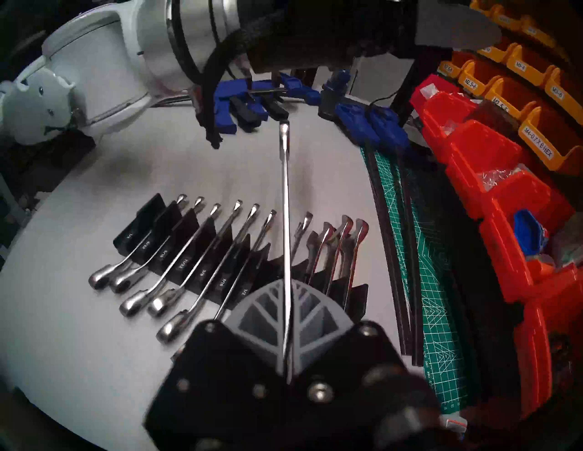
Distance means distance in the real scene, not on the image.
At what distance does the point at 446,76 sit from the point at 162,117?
22.27 inches

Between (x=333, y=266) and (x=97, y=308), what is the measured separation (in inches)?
8.08

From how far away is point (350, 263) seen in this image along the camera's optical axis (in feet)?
0.692

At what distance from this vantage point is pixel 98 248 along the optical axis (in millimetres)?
186

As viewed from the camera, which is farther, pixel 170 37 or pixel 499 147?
pixel 499 147

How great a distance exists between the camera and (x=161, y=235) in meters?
0.184

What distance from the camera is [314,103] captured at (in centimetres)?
49.1

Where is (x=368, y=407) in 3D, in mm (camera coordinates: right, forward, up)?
(18, 44, -42)

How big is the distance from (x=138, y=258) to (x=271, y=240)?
0.411 ft

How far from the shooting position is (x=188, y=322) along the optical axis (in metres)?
0.169

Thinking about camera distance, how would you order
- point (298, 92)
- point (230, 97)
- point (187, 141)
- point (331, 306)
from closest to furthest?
1. point (331, 306)
2. point (187, 141)
3. point (230, 97)
4. point (298, 92)

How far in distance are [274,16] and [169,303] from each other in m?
0.198

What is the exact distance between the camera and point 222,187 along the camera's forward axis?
0.269m

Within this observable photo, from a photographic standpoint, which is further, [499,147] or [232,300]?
[499,147]

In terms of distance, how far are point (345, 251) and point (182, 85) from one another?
0.210m

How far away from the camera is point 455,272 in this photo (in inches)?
10.61

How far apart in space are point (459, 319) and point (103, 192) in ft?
1.423

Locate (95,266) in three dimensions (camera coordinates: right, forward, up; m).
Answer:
(-0.173, 0.175, -0.039)

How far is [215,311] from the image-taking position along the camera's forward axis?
0.591ft

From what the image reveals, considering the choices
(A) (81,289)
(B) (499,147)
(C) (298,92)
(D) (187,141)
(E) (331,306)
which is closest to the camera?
(E) (331,306)

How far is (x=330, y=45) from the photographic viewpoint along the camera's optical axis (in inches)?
4.45

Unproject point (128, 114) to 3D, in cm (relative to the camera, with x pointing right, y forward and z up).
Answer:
(-12.7, 15.7, 8.7)
